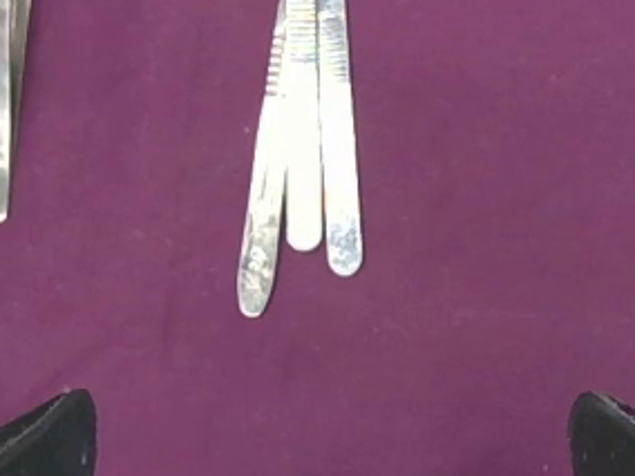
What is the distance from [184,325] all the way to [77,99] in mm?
86

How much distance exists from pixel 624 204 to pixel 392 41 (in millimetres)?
88

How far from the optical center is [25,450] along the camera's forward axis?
0.116 m

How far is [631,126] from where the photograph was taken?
0.263 metres

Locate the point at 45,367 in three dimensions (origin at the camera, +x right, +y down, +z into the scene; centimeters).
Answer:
(-9.4, 4.5, 30.5)

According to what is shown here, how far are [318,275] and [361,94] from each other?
5.9cm

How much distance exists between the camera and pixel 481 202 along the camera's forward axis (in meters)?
0.272

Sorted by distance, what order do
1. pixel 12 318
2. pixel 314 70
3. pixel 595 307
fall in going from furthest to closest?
pixel 12 318
pixel 314 70
pixel 595 307

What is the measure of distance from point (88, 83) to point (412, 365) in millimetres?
145

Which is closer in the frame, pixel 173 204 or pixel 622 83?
pixel 622 83

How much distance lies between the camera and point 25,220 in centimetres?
30.8

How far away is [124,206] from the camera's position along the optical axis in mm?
300

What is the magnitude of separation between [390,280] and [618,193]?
0.074 meters

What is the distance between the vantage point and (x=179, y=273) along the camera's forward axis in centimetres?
29.4

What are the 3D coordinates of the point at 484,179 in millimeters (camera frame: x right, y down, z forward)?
(51, -18, 272)

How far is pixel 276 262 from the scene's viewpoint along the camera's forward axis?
28.7cm

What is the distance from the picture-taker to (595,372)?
26.2 cm

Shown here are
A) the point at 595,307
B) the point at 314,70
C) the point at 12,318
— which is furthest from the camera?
the point at 12,318

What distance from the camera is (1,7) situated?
30.6cm

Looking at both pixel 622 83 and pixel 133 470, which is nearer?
pixel 622 83

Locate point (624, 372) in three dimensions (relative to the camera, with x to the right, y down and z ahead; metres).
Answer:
(0.092, 0.040, 0.260)

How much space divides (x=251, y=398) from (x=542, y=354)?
9.4cm
